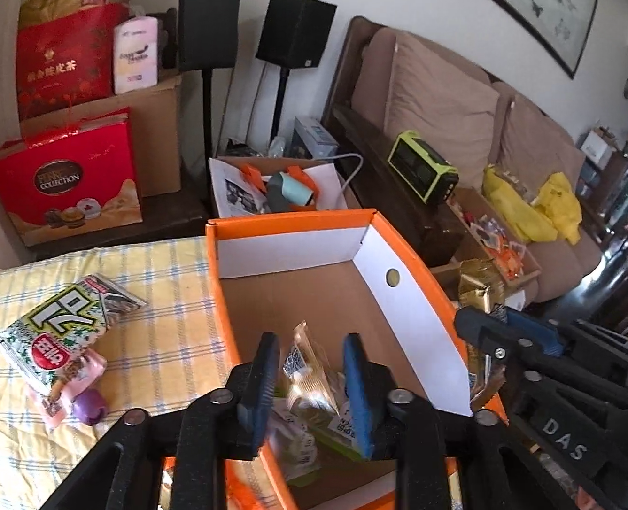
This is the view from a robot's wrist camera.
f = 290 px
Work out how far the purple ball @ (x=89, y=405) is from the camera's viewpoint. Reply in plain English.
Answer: 14.7 centimeters.
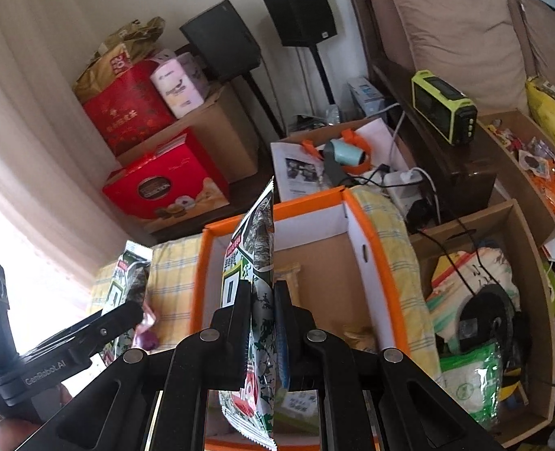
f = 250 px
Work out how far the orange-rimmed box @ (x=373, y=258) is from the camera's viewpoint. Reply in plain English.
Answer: 21.7 centimeters.
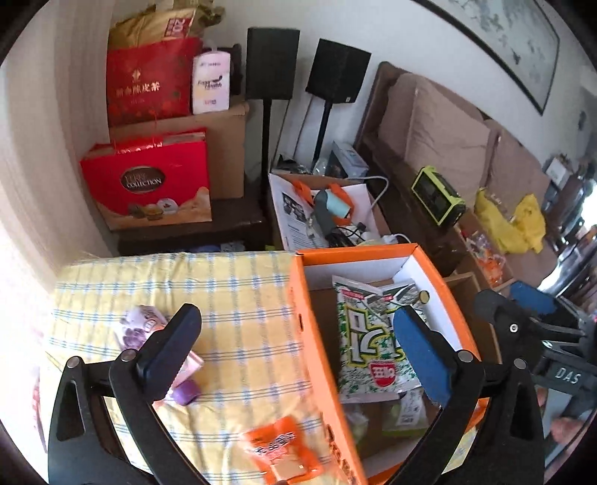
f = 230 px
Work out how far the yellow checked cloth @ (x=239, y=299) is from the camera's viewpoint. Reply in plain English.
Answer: 27.2 centimeters.
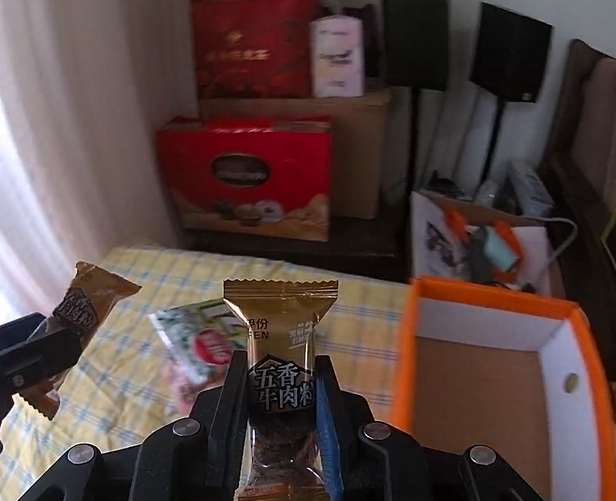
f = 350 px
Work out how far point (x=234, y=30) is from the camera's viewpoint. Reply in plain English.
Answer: 54.0 centimeters.
